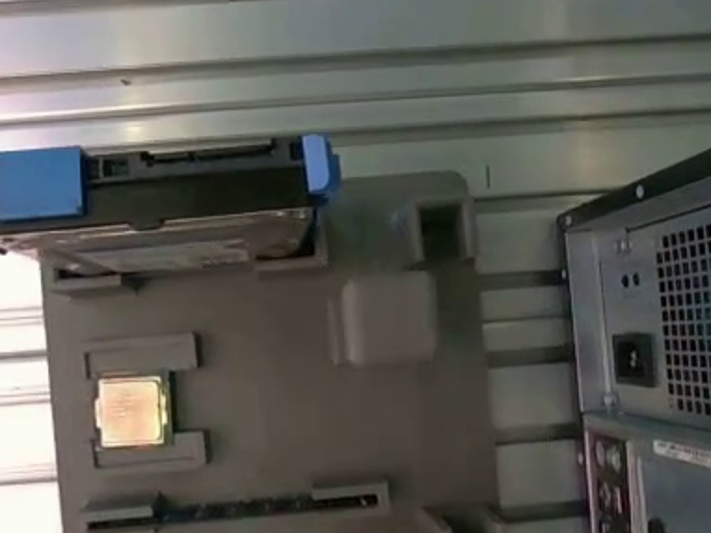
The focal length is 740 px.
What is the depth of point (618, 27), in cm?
38.9
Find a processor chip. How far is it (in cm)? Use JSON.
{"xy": [133, 403], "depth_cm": 35.3}
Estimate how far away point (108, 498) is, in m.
0.36
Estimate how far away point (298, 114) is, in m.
0.38
